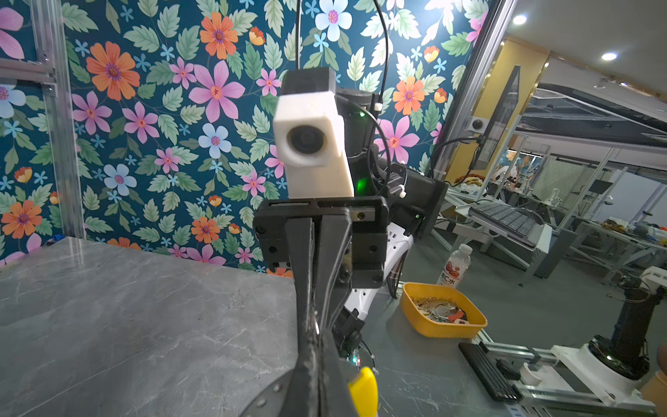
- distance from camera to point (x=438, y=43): 60 cm
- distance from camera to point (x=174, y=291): 59 cm
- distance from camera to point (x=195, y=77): 60 cm
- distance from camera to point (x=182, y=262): 69 cm
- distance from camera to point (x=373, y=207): 19 cm
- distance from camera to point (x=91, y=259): 61 cm
